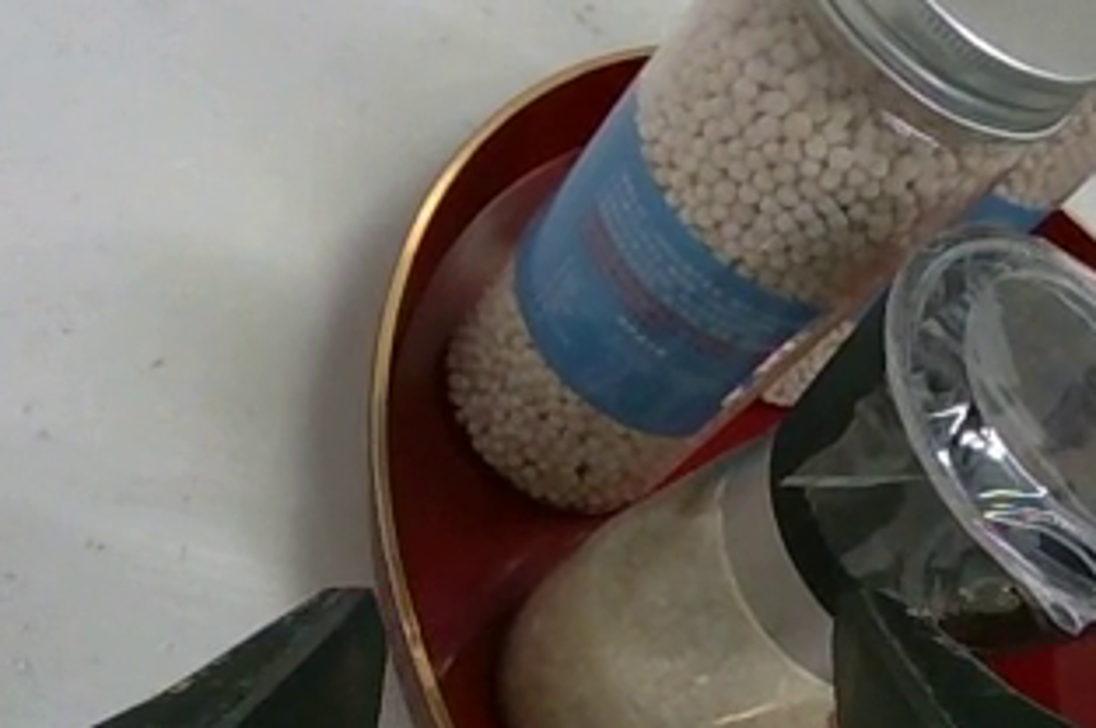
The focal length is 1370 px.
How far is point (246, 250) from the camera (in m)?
0.298
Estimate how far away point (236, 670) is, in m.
0.116
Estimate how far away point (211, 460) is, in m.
0.271
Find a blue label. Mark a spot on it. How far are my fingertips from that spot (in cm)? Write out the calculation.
Where the fingertips would meet: at (603, 619), depth: about 14.9 cm
Blue label: at (646, 323), depth: about 24.9 cm
Forward = object depth - fingertip depth = 24.9 - 14.9 = 10.0 cm
Right of the fingertips: about 0.5 cm
Down from the fingertips: about -4.3 cm
Straight-line distance = sqrt(forward^2 + right^2 + down^2) = sqrt(10.0^2 + 0.5^2 + (-4.3)^2) = 10.9 cm
